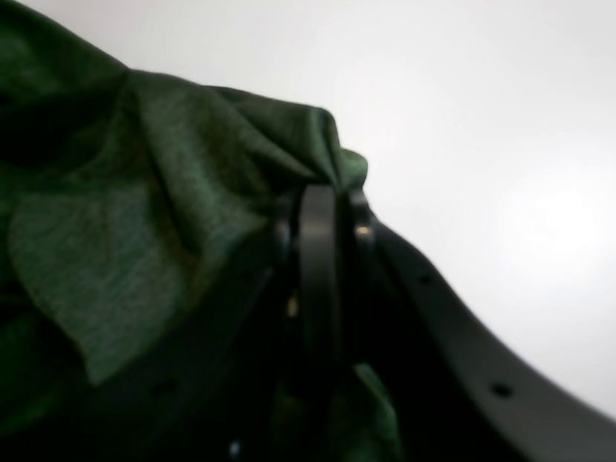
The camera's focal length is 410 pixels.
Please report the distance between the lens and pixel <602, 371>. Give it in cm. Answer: 15.6
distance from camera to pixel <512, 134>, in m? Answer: 0.192
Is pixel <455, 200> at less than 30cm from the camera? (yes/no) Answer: yes
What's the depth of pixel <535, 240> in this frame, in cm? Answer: 17.4
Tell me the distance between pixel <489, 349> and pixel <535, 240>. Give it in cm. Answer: 13.5
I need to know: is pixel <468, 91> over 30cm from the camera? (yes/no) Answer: no
